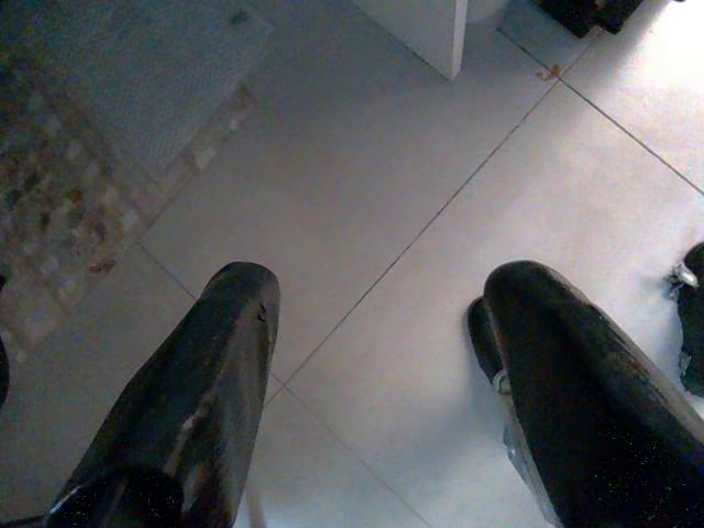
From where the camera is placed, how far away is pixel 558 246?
0.598m

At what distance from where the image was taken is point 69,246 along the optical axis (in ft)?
2.481

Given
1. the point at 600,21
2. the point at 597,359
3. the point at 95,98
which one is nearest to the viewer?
the point at 597,359

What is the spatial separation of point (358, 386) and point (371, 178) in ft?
0.980

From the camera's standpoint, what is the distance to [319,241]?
0.658 meters

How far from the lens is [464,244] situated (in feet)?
2.028

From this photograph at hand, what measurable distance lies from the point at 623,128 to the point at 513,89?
150 mm

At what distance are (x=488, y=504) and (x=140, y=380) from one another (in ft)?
2.195

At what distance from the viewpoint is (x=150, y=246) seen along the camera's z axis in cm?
72.1

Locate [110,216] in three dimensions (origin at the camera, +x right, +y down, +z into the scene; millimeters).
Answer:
(-398, -76, 731)

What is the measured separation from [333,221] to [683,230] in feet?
1.502

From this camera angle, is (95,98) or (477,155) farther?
(95,98)

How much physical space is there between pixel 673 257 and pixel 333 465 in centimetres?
54.1

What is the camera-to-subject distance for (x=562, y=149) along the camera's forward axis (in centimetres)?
59.5

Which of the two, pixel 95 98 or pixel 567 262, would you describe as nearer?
pixel 567 262

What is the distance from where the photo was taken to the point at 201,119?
2.243 ft

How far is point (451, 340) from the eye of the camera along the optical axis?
0.621m

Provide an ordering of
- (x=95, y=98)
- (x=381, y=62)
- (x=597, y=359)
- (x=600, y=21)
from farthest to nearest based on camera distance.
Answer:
(x=95, y=98) → (x=381, y=62) → (x=600, y=21) → (x=597, y=359)

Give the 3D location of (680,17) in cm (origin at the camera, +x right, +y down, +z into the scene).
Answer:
(41.5, -31.2, 57.1)

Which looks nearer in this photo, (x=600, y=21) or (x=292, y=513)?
(x=600, y=21)

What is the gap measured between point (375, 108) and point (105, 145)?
439 mm

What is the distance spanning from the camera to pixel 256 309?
0.263 ft

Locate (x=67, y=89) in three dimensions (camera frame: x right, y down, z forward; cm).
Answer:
(-46.6, -28.1, 72.7)
